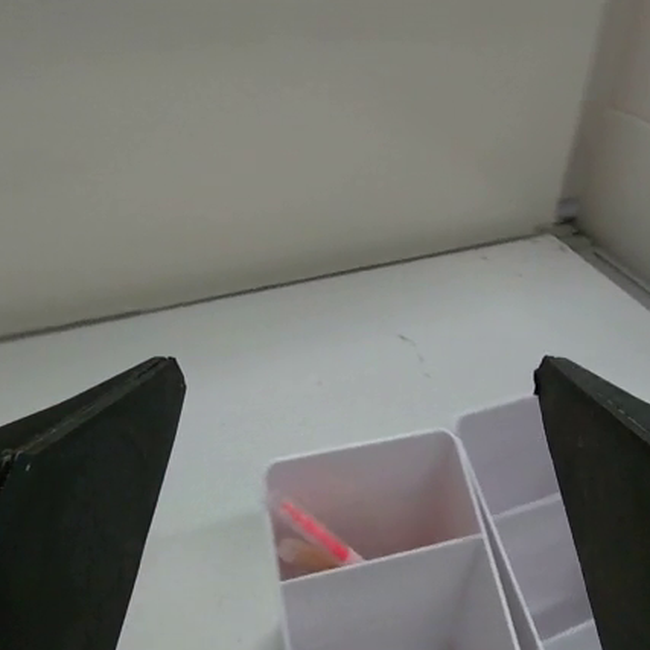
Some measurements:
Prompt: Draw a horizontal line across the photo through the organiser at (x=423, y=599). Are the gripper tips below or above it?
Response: Above.

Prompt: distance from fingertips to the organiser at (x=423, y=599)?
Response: Around 18.6 cm.

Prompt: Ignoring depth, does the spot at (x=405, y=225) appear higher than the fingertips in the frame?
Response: Yes.

